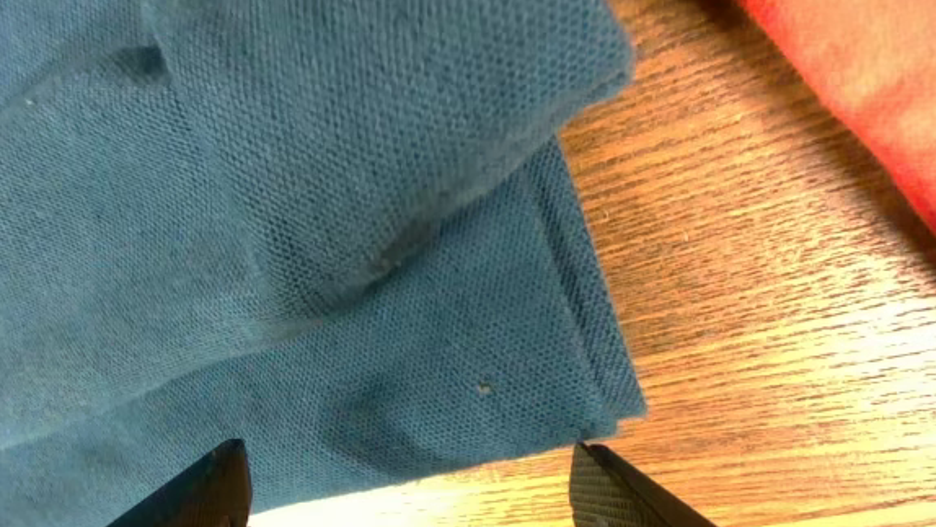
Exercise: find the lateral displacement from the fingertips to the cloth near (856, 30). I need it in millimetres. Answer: 59 mm to the right
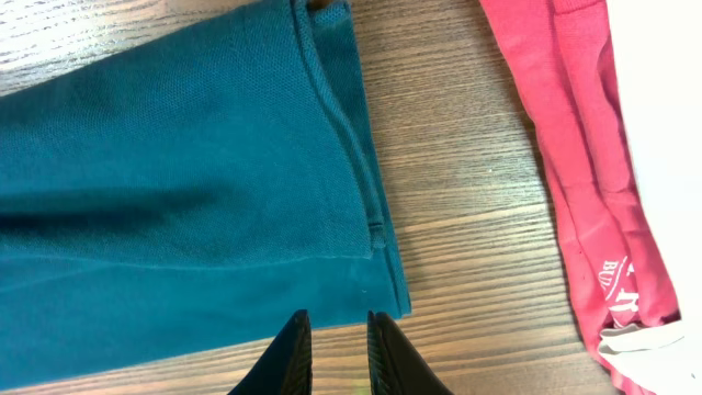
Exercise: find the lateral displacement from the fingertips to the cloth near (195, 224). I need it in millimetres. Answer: 75 mm to the left
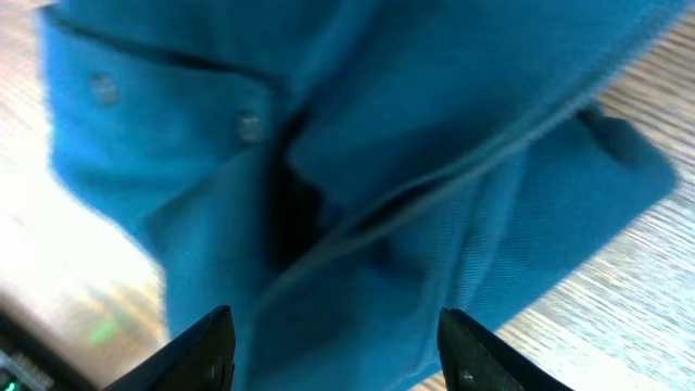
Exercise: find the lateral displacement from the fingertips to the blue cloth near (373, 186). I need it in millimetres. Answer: 10 mm to the right
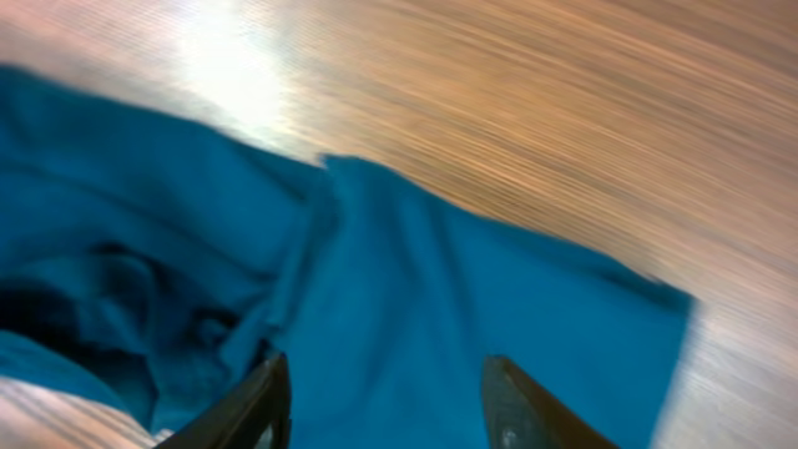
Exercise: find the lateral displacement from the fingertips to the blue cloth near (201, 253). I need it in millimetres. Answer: 115 mm to the left
